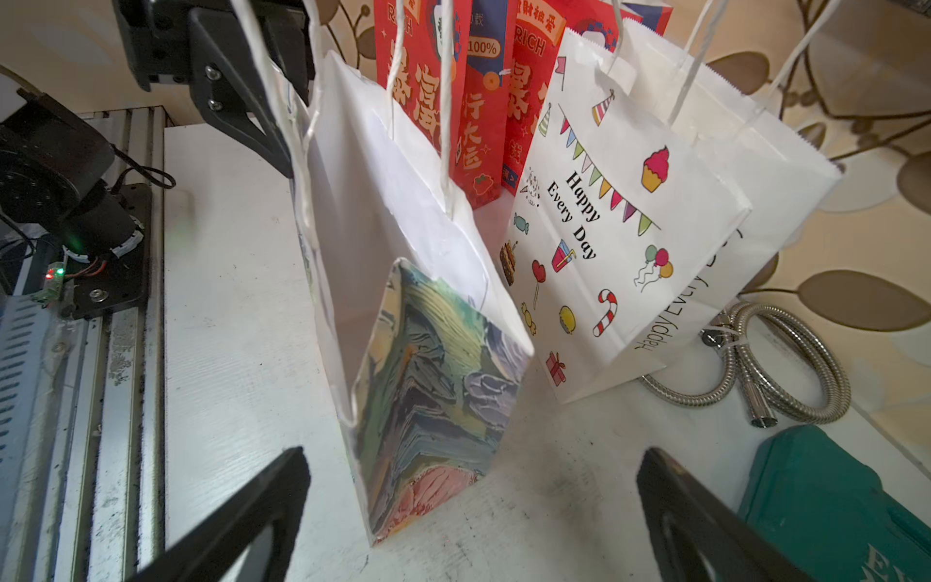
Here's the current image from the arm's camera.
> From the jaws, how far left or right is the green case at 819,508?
About 11.5 inches right, I think.
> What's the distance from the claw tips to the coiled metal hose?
Looks like 17.7 inches.
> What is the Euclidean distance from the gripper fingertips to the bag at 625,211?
7.5 inches.
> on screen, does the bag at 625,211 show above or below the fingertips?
In the 2D image, the bag at 625,211 is above the fingertips.
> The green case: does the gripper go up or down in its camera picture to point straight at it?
Nudge it down.
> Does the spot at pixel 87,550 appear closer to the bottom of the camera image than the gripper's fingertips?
Yes.
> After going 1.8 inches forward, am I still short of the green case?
yes
